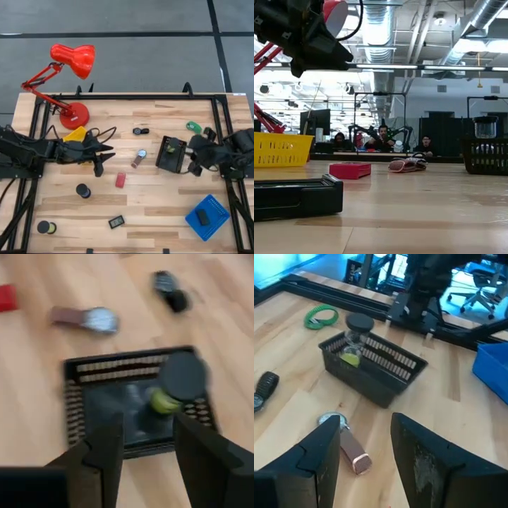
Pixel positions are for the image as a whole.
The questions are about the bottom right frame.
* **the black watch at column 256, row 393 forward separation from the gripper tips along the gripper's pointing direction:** 20 centimeters
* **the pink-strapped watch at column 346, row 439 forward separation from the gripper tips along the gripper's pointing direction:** 15 centimeters
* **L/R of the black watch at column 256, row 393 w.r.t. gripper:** Left
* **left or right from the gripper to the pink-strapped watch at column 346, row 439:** Left
